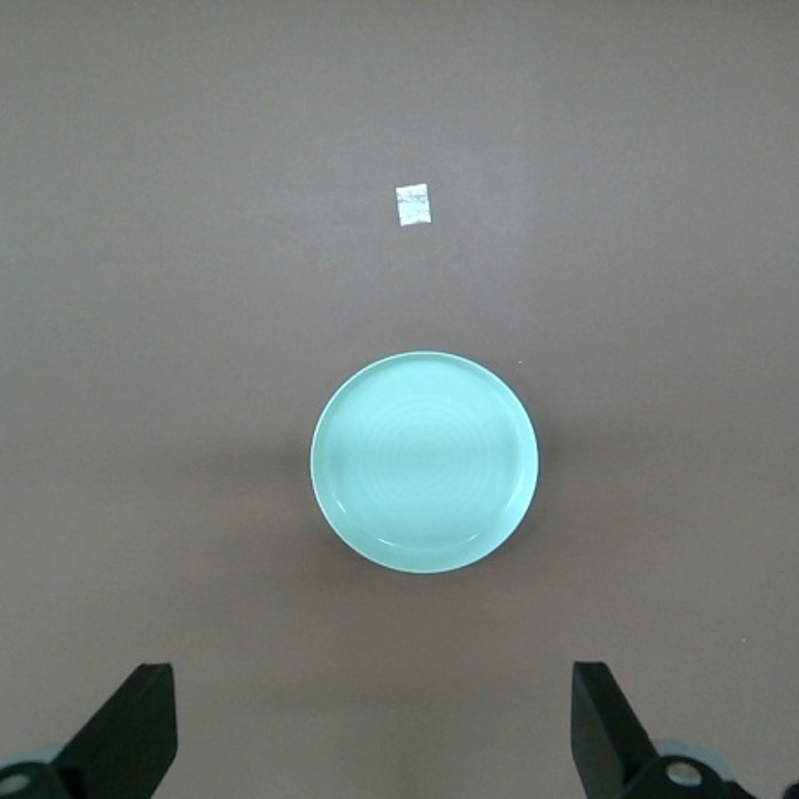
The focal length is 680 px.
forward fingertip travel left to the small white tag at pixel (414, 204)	381 mm.
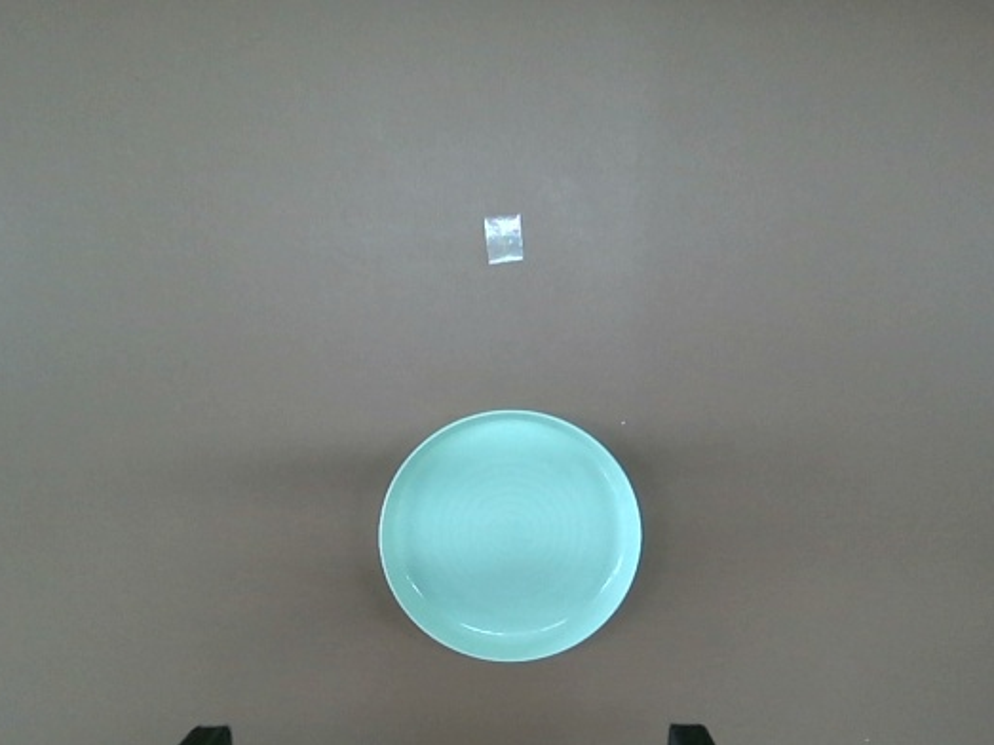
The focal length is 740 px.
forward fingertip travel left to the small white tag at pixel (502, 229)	348 mm.
